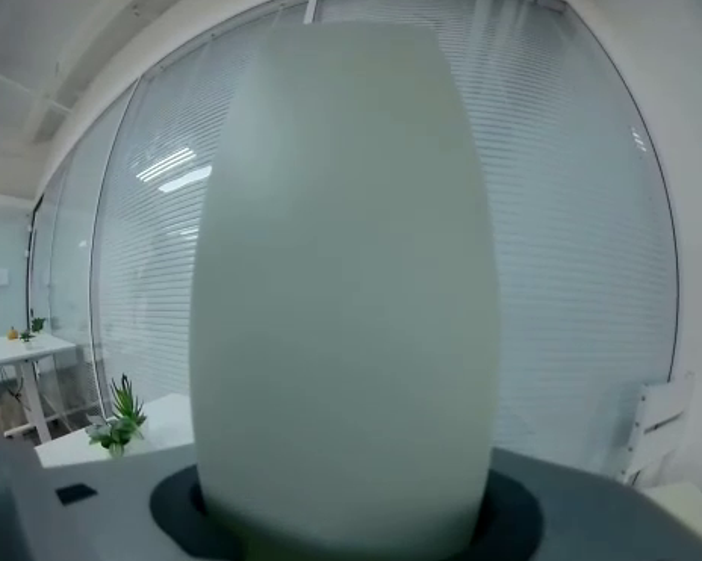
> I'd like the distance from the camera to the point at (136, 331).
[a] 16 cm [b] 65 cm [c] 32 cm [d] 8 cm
b
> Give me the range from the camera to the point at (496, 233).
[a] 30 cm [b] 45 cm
b
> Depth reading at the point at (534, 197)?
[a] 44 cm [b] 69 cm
a
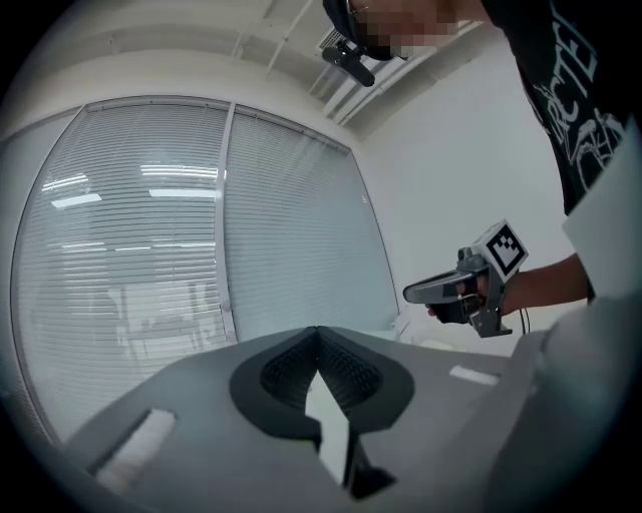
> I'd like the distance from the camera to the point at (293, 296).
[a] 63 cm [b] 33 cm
a
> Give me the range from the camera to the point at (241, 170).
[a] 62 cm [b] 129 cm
a
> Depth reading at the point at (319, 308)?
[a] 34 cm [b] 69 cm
b
